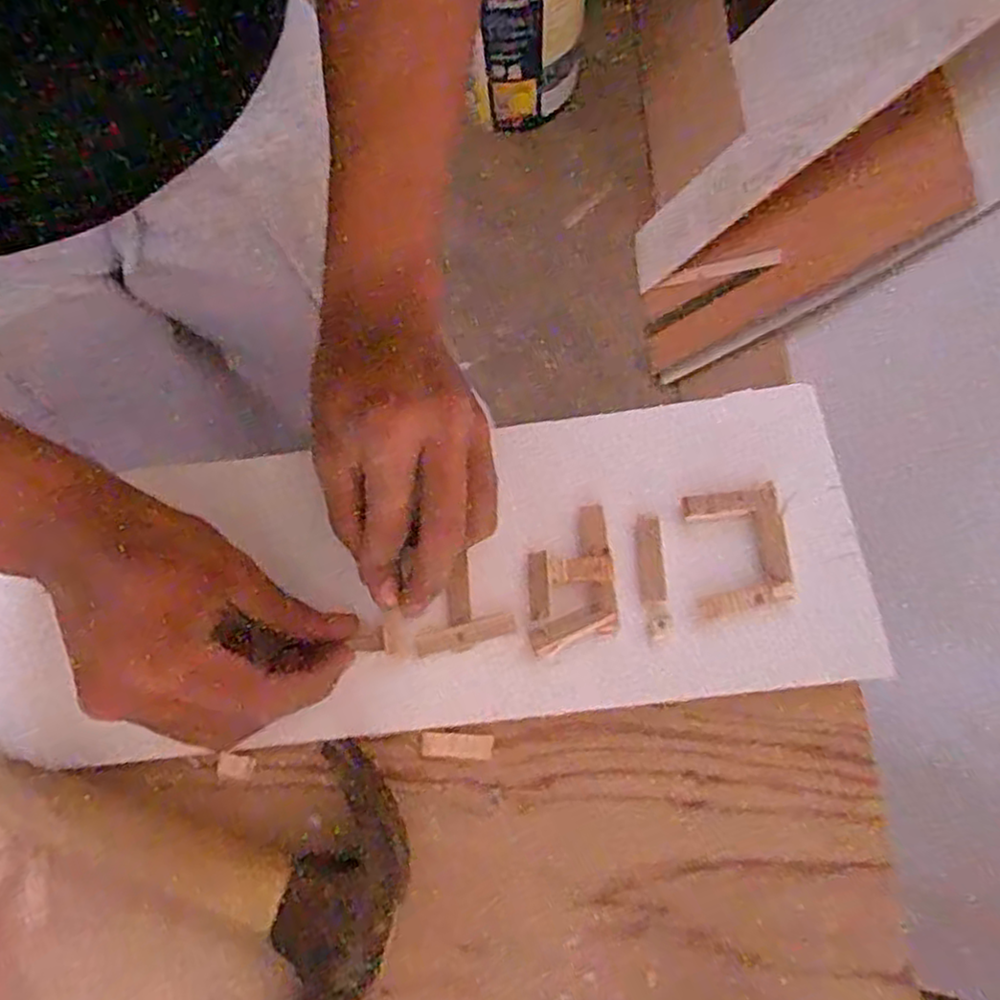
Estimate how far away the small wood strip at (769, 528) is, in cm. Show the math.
Endpoints: (761, 485), (779, 587)
True size ≈ 4.9 cm
Size in the image = √((779 - 761)² + (587 - 485)²) = 104 px
Focal length ≈ 710 px
Depth = focal length × true size / size in the image = 710 × 4.9 / 104 = 33.5 cm
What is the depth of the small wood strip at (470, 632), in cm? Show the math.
Endpoints: (414, 647), (516, 623)
True size ≈ 5.0 cm
Size in the image = √((516 - 414)² + (647 - 623)²) = 105 px
Depth = focal length × true size / size in the image = 710 × 5.0 / 105 = 33.8 cm
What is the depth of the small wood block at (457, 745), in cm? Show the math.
Endpoints: (419, 744), (494, 747)
True size ≈ 3.5 cm
Size in the image = √((494 - 419)² + (747 - 744)²) = 75 px
Depth = focal length × true size / size in the image = 710 × 3.5 / 75 = 33.1 cm
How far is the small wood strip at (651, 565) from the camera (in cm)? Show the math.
Endpoints: (646, 516), (655, 603)
True size ≈ 4.2 cm
Size in the image = √((655 - 646)² + (603 - 516)²) = 87 px
Depth = focal length × true size / size in the image = 710 × 4.2 / 87 = 34.3 cm
